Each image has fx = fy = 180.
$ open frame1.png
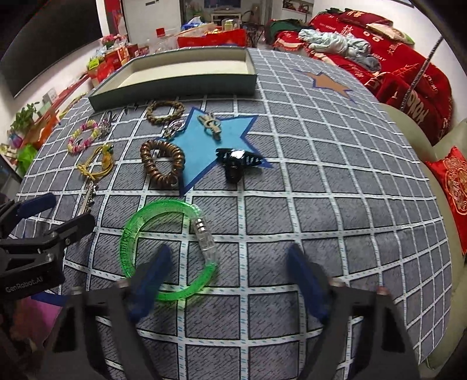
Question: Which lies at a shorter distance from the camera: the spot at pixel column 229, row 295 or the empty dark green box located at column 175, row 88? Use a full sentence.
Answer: Of the spot at pixel column 229, row 295 and the empty dark green box located at column 175, row 88, the camera is closer to the spot at pixel column 229, row 295.

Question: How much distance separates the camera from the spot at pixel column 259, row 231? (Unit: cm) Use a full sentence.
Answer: From the lens, the spot at pixel column 259, row 231 is about 13.4 cm away.

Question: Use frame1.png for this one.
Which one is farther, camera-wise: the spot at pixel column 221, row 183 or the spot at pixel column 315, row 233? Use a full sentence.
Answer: Ranking the spot at pixel column 221, row 183 and the spot at pixel column 315, row 233 by depth, the farther comes out as the spot at pixel column 221, row 183.

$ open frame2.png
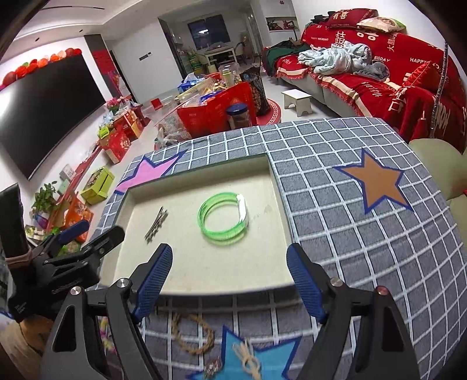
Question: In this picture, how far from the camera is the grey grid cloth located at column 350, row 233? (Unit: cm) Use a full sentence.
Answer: From the look of it, the grey grid cloth located at column 350, row 233 is 19.4 cm from the camera.

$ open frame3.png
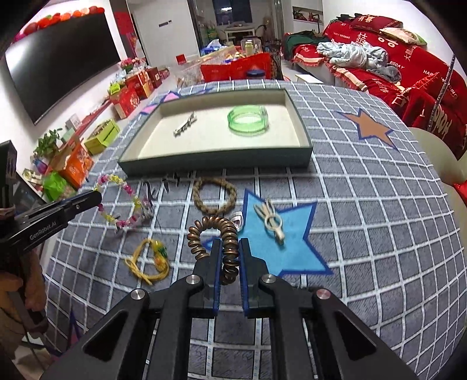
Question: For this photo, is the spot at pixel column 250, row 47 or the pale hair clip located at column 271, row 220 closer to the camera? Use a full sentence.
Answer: Between the spot at pixel column 250, row 47 and the pale hair clip located at column 271, row 220, the lens is nearest to the pale hair clip located at column 271, row 220.

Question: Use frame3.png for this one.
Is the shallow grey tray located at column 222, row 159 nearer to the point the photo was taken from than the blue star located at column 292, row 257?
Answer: Nope.

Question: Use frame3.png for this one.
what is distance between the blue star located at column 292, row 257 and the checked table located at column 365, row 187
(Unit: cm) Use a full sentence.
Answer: Taking depth into account, the blue star located at column 292, row 257 and the checked table located at column 365, row 187 are 14.8 cm apart.

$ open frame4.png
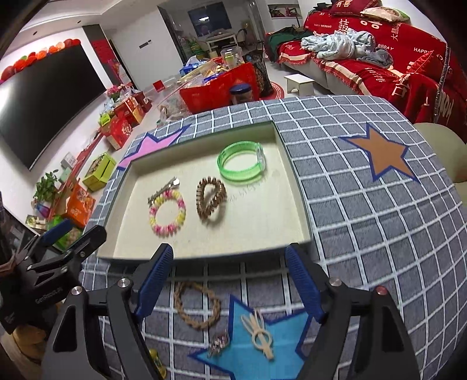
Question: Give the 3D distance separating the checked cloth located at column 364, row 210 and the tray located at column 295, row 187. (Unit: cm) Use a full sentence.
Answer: The vector from the checked cloth located at column 364, row 210 to the tray located at column 295, row 187 has a length of 9.7 cm.

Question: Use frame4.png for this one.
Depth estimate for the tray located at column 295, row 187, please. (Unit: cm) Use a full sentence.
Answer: The tray located at column 295, row 187 appears at a camera distance of 20.2 cm.

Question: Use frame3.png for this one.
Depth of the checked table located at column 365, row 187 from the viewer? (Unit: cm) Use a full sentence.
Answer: Measured from the camera, the checked table located at column 365, row 187 is 19.4 cm away.

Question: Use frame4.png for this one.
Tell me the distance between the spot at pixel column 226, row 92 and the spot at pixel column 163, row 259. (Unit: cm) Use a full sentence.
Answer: The straight-line distance between the spot at pixel column 226, row 92 and the spot at pixel column 163, row 259 is 73.9 cm.

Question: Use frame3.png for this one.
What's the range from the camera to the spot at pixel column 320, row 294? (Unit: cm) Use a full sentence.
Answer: From where the picture was taken, the spot at pixel column 320, row 294 is about 6.0 cm away.

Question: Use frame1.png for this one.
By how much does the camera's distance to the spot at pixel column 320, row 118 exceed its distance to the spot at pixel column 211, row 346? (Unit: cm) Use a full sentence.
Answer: Subtracting the depth of the spot at pixel column 211, row 346 from that of the spot at pixel column 320, row 118 gives 12.2 cm.

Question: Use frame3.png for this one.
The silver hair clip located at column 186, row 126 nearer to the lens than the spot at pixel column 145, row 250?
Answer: Nope.

